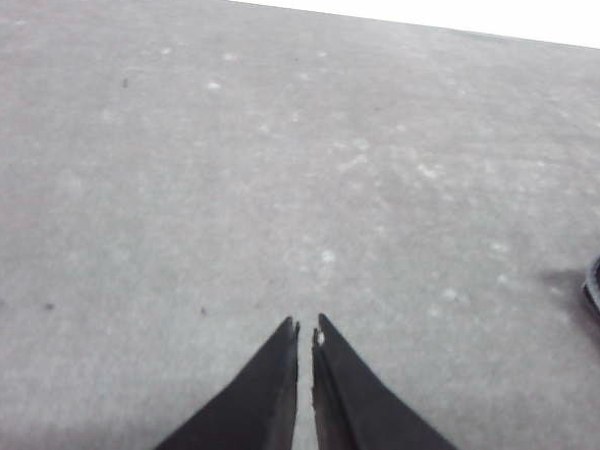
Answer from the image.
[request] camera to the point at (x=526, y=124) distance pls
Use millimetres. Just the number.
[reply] 490
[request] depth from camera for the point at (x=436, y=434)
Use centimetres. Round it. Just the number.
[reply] 8
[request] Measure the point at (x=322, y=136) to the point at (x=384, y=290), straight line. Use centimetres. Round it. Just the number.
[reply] 18
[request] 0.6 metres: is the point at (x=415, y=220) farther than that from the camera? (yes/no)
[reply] No
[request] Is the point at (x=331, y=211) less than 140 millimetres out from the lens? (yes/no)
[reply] No
